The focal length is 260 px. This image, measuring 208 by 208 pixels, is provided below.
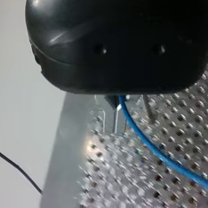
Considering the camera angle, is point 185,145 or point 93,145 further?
point 93,145

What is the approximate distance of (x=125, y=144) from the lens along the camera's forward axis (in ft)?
1.15

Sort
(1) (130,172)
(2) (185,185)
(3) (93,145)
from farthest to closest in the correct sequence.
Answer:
(3) (93,145)
(1) (130,172)
(2) (185,185)

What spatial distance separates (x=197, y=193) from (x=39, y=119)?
0.813ft

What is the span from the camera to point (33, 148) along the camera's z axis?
398mm

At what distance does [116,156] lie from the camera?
349 millimetres

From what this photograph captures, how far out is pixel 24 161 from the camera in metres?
0.40

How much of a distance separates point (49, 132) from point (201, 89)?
224mm

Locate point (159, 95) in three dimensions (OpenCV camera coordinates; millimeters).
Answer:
(75, -11, 362)

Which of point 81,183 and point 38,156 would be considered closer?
point 81,183

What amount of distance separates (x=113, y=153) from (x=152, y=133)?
58 millimetres

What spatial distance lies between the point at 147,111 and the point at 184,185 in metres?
0.10

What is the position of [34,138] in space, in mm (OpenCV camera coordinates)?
(-108, 53, 405)

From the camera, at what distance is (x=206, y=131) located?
1.083 ft

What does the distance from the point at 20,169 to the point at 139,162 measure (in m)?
0.19

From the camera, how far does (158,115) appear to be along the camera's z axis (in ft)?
1.16

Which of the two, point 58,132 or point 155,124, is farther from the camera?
point 58,132

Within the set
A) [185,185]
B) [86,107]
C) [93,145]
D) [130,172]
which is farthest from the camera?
[86,107]

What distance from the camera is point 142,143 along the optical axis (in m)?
0.34

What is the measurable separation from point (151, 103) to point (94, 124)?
8.3 centimetres

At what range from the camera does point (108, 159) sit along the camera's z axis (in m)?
0.35

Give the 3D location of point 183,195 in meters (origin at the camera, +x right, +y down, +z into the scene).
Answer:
(0.093, 0.107, 0.311)

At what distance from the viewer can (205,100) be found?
34.4 centimetres
